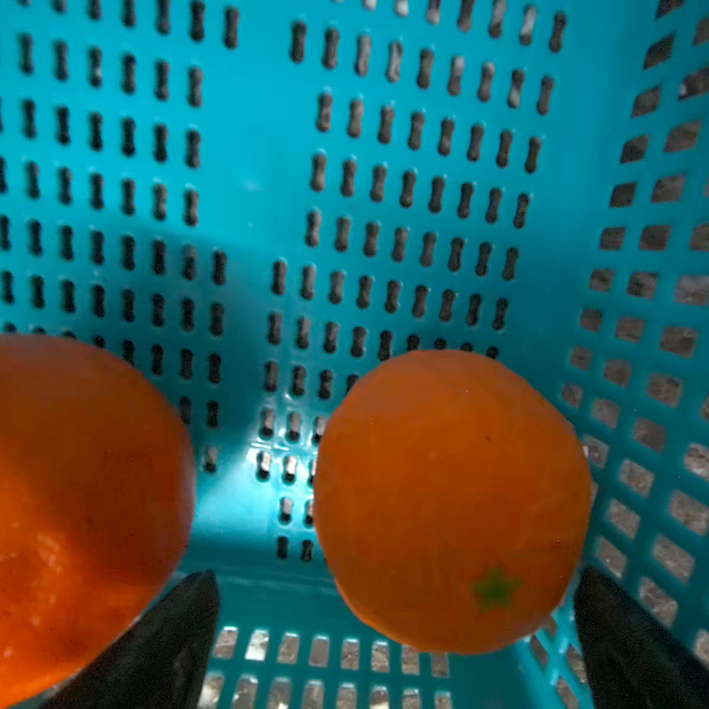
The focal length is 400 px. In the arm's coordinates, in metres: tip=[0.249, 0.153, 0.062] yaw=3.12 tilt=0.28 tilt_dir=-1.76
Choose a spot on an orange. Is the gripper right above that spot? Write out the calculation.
Orange: pixel (15, 456)
Going straight down, the gripper lands at: (396, 590)
Offset right in the image ≈ -0.080 m
Offset up in the image ≈ 0.034 m
Image right, in the arm's axes = (cos(yaw), sin(yaw)) = (cos(3.12), sin(3.12)) = (-1.000, 0.022)
Image up, in the arm's axes = (-sin(yaw), cos(yaw)) = (-0.022, -1.000)
Move = offset right × image right + offset up × image up = -0.080 × (-1.000, 0.022) + 0.034 × (-0.022, -1.000) = (0.079, -0.036) m
New position = tip + move = (0.249, 0.153) + (0.079, -0.036) = (0.328, 0.117) m
Length of the move = √(0.079² + (-0.036)²) = 0.087 m
Lined up (within 0.02 m)? 0.087 ≥ 0.02, so no
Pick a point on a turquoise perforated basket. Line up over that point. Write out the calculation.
Turquoise perforated basket: pixel (649, 198)
Going straight down, the gripper lands at: (396, 590)
Offset right in the image ≈ 0.070 m
Offset up in the image ≈ 0.090 m
Image right, in the arm's axes = (cos(yaw), sin(yaw)) = (cos(3.12), sin(3.12)) = (-1.000, 0.022)
Image up, in the arm's axes = (-sin(yaw), cos(yaw)) = (-0.022, -1.000)
Move = offset right × image right + offset up × image up = 0.070 × (-1.000, 0.022) + 0.090 × (-0.022, -1.000) = (-0.072, -0.088) m
New position = tip + move = (0.249, 0.153) + (-0.072, -0.088) = (0.177, 0.065) m
Length of the move = √((-0.072)² + (-0.088)²) = 0.114 m
Lined up before the move (within 0.02 m)? 0.114 ≥ 0.02, so no
